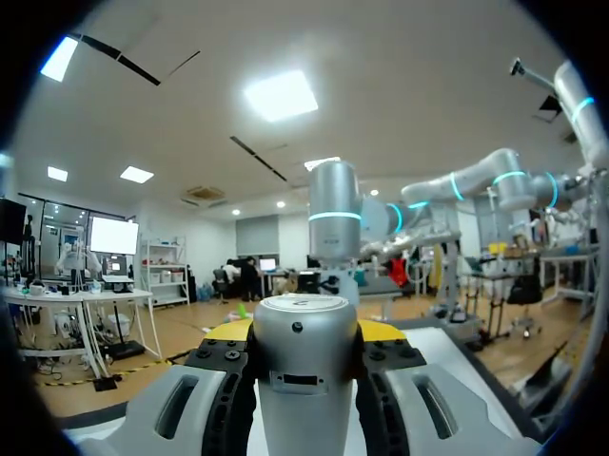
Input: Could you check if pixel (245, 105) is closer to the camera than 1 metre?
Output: Nope.
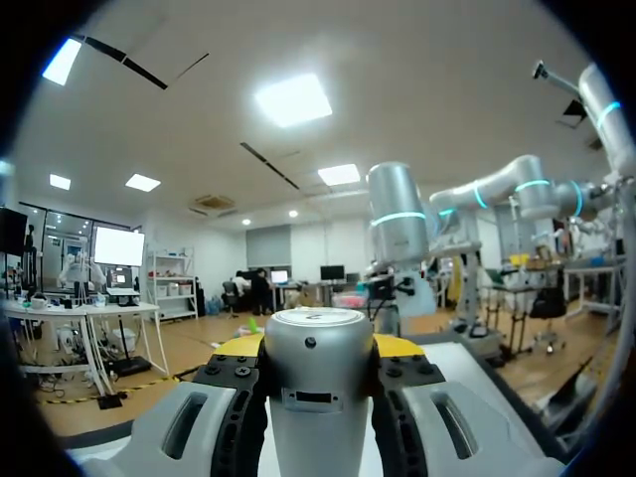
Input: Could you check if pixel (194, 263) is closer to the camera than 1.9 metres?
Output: Nope.
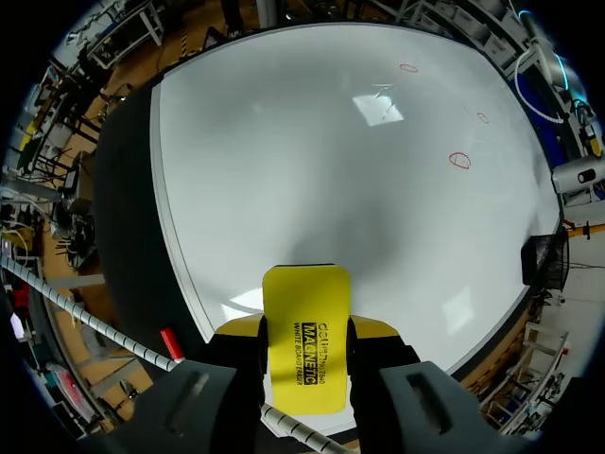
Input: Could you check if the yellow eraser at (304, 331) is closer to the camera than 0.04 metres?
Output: Nope.
